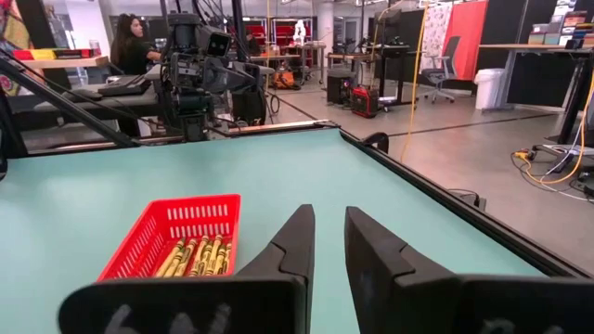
I'm aiming for the yellowish paper-wrapped crayons near (198, 255): left or right from here?

Pretty sure it's left.

How far past the fingertips, in the pointing direction, is the yellowish paper-wrapped crayons near (198, 255)?

197 mm ahead.

